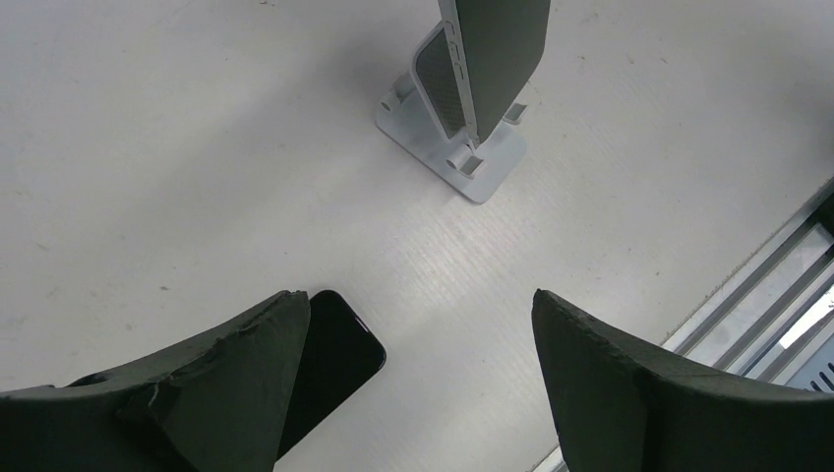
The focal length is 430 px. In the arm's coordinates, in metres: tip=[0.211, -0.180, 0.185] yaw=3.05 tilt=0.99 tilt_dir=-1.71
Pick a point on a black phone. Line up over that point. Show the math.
Black phone: pixel (342, 354)
Where the gripper would land: (406, 290)
Offset right in the image: about -0.044 m
Offset up in the image: about -0.044 m
Image right, in the arm's axes = (cos(yaw), sin(yaw)) = (cos(3.05), sin(3.05)) = (-0.996, 0.091)
Image up, in the arm's axes = (-sin(yaw), cos(yaw)) = (-0.091, -0.996)
Move = offset right * image right + offset up * image up = -0.044 * (-0.996, 0.091) + (-0.044) * (-0.091, -0.996) = (0.048, 0.040) m
Goal = tip + move = (0.211, -0.180) + (0.048, 0.040) = (0.259, -0.140) m
Length of the move = sqrt(0.048^2 + 0.040^2) = 0.062 m
Lined up before moving (within 0.02 m)? 0.062 >= 0.02, so no
